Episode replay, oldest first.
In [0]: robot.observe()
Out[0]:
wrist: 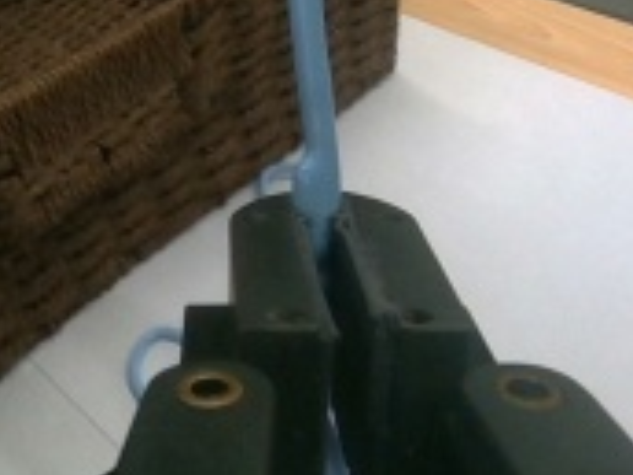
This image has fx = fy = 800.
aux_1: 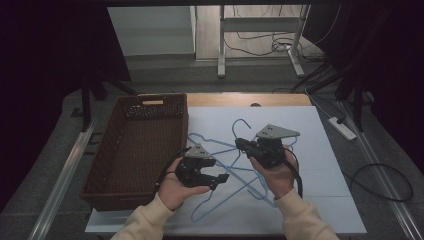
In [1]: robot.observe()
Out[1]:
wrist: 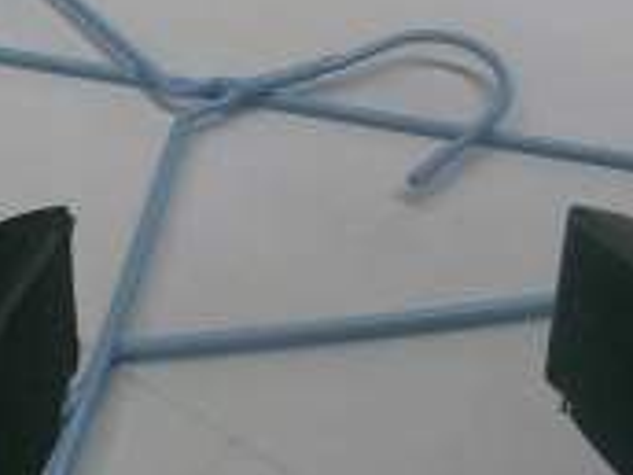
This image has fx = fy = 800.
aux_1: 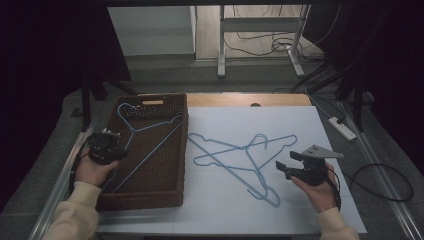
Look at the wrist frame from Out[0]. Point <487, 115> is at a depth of 41 centimeters.
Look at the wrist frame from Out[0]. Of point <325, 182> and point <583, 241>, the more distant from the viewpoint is point <583, 241>.
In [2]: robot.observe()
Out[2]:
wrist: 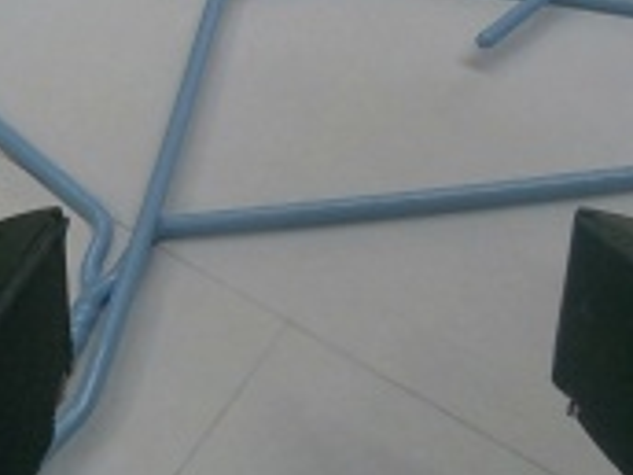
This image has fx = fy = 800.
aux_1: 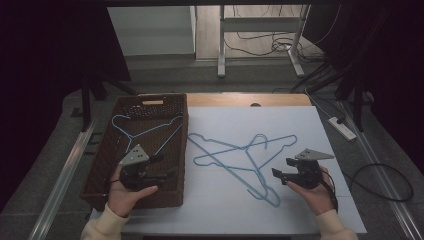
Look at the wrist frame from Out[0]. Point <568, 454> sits 6 centimeters from the camera.
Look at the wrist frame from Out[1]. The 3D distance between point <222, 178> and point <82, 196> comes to 4 centimeters.
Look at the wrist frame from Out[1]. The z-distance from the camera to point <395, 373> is 19 centimeters.
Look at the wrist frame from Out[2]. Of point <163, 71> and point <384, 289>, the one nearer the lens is point <384, 289>.
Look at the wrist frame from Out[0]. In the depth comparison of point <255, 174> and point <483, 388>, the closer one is point <483, 388>.
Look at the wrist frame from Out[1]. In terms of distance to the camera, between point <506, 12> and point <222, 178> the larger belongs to point <506, 12>.
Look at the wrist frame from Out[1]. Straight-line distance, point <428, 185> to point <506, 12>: 9 centimeters.
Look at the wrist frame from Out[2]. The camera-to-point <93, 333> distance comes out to 17 centimeters.
